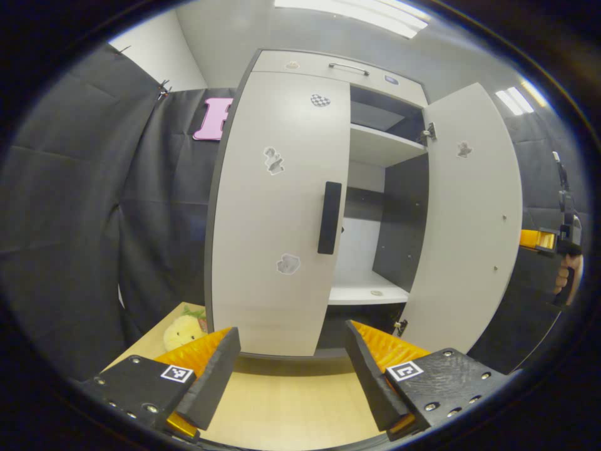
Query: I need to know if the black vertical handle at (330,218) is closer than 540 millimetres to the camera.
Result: yes
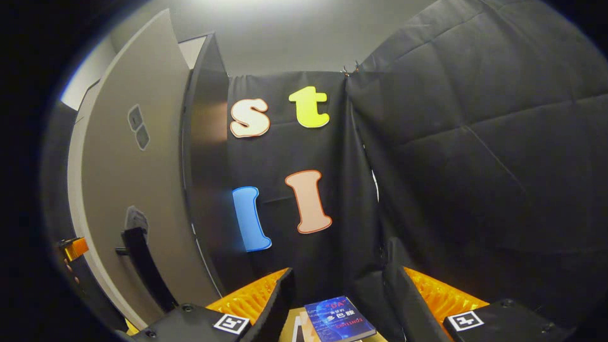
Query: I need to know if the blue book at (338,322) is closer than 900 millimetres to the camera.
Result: yes
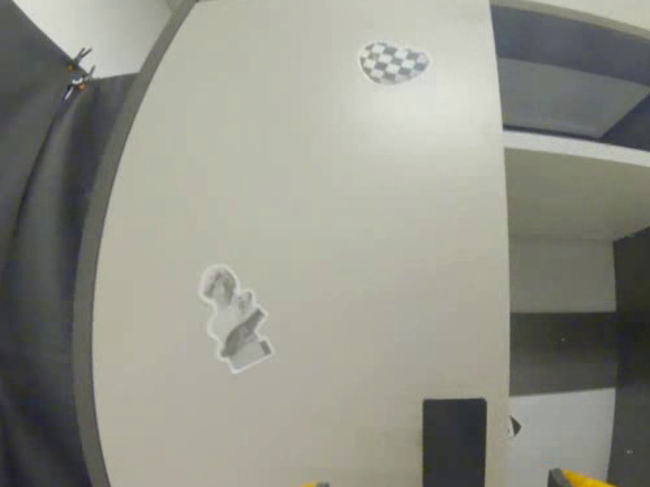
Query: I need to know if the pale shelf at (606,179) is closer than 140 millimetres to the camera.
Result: no
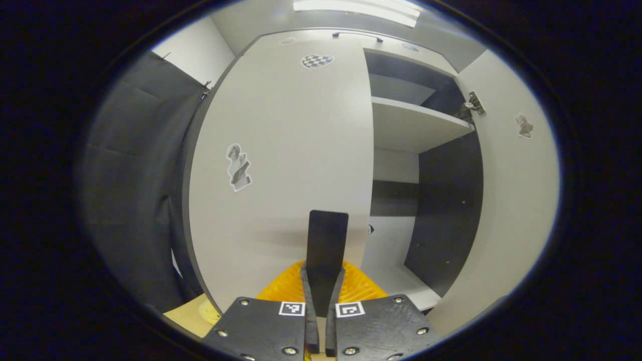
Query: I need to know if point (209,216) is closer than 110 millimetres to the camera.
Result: no
